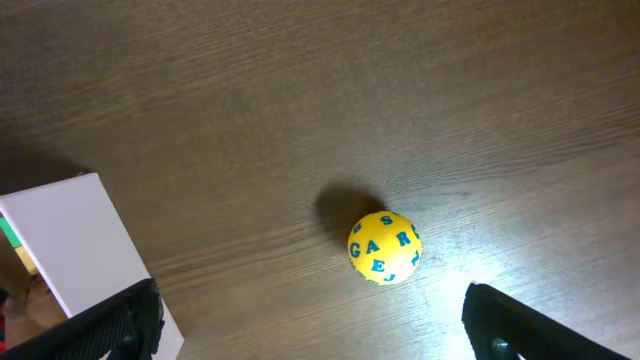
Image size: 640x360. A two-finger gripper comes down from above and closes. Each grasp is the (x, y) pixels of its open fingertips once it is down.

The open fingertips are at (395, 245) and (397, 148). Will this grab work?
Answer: No

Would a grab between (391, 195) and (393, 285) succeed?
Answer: Yes

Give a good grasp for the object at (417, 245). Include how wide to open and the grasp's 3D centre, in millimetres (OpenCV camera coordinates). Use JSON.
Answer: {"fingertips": [[345, 272], [416, 212]], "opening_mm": 84, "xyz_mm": [58, 58, 293]}

